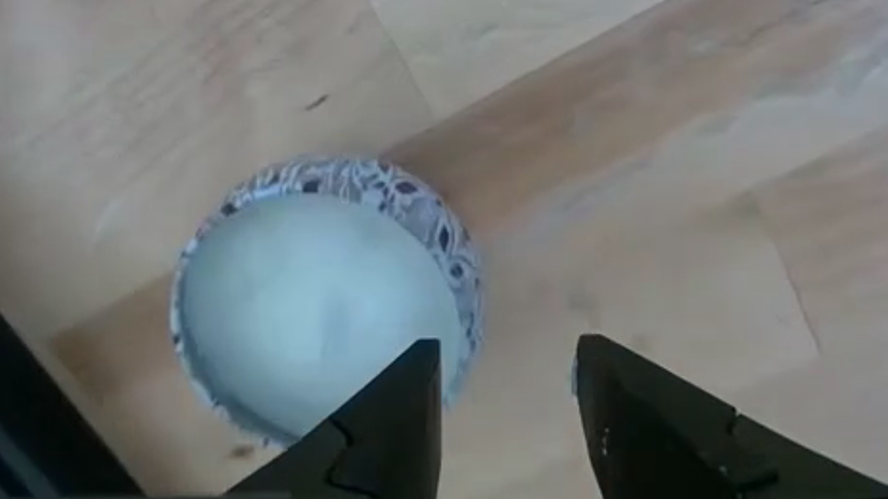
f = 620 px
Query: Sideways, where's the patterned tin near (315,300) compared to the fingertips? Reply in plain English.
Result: Relative to the jaws, the side-to-side position of the patterned tin near (315,300) is 3.7 centimetres left.
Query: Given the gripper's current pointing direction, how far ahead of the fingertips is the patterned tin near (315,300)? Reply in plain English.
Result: Along where the gripper points, the separation between its tips and the patterned tin near (315,300) is 2.0 centimetres.
